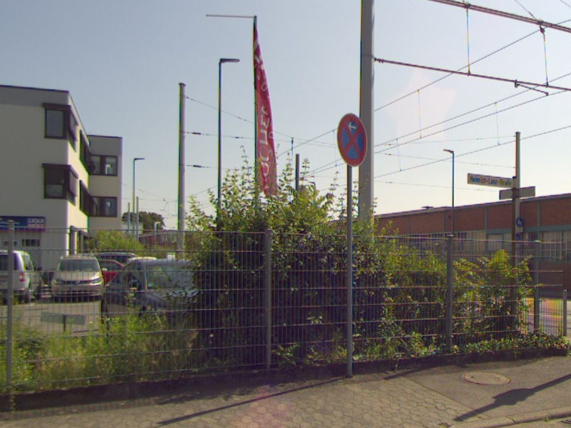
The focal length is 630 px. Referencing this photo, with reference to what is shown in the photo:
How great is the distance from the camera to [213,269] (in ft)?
25.7

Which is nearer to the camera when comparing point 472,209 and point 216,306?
point 216,306

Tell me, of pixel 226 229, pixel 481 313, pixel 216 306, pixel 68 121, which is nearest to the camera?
pixel 216 306

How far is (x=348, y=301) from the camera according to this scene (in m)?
8.15

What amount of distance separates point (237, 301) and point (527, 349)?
3.74 m

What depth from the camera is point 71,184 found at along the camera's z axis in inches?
1768

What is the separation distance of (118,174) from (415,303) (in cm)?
5192

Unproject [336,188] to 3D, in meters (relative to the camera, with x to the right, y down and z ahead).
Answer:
(0.68, -0.32, 8.29)

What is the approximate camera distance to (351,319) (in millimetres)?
8076

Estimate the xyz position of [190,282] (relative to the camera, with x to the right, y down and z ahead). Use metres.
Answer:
(-1.19, 0.85, 8.23)

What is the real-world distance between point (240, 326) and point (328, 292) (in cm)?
130

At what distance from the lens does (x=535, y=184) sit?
3569 centimetres

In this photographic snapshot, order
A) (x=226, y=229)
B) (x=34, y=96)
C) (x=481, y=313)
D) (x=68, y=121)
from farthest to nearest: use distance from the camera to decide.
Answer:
(x=68, y=121)
(x=34, y=96)
(x=481, y=313)
(x=226, y=229)

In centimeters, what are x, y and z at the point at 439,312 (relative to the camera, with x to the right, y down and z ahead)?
(205, 127, 815)

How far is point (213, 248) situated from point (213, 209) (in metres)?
1.05

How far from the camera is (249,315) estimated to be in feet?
24.5

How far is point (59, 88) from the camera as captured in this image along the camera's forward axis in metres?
39.8

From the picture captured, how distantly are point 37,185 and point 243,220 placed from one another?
34689 millimetres

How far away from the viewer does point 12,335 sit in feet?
22.1

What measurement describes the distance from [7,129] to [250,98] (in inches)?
1050

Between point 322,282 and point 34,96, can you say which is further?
point 34,96

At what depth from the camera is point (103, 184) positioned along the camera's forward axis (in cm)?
6204

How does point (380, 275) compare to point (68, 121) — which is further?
point (68, 121)
